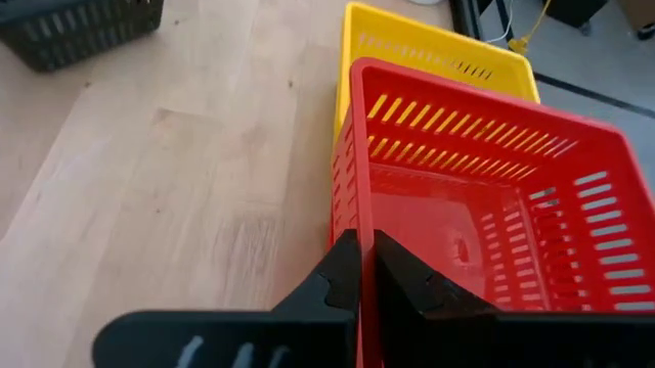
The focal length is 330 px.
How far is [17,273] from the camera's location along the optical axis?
0.534 feet

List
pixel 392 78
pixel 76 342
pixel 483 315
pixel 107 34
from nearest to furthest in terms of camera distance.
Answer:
pixel 483 315 < pixel 392 78 < pixel 76 342 < pixel 107 34

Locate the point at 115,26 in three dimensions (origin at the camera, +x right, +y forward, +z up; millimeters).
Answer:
(-137, 211, 103)

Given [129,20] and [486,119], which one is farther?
[129,20]

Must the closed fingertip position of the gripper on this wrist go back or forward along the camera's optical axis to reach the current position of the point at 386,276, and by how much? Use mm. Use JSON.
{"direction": "back", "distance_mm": 31}

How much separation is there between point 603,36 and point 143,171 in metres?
3.080

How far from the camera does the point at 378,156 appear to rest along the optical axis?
18.1cm

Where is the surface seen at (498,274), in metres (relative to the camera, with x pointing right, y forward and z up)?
(0.095, 0.184, -0.049)

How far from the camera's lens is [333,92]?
0.271 m

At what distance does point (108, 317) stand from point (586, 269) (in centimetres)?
24.5

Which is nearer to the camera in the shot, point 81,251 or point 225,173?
point 81,251

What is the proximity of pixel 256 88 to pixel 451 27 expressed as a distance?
239 mm

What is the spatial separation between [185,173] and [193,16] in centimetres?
14.0

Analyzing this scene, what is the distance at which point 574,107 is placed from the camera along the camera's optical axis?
5.912ft

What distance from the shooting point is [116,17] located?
206 millimetres

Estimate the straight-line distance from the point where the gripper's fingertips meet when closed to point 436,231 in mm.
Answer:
89

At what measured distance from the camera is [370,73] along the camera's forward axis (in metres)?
0.131

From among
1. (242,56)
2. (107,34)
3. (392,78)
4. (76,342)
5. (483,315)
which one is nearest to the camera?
(483,315)

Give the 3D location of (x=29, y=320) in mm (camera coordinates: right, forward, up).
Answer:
(-142, 156, -63)

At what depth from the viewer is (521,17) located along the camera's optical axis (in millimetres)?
2054

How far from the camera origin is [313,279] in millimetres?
71

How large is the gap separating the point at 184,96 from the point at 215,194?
0.254 ft

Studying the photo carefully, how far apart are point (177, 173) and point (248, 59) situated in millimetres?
111

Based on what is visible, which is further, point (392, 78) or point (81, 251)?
point (81, 251)

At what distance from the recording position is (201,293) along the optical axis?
182 mm

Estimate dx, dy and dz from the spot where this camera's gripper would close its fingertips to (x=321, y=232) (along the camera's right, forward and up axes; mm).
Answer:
(-15, 108, -11)

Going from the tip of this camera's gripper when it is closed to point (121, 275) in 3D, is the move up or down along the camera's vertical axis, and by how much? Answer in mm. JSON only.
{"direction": "down", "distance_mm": 29}
